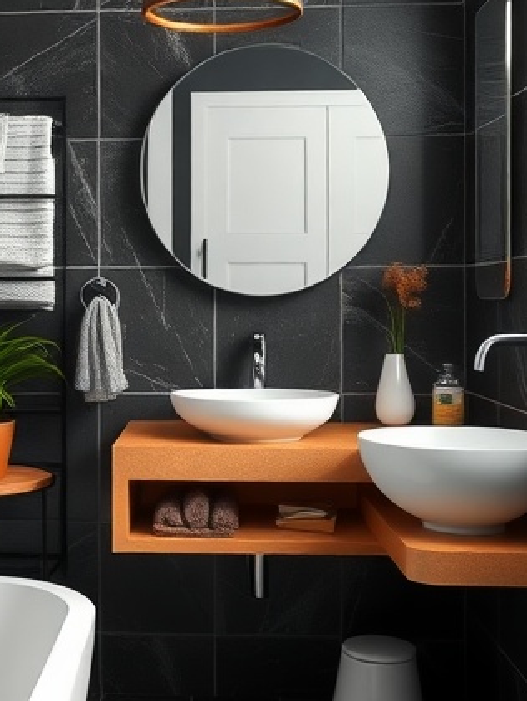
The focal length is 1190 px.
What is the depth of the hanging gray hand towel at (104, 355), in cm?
347.1
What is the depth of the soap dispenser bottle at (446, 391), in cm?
328.9
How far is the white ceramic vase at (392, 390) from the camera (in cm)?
341.2
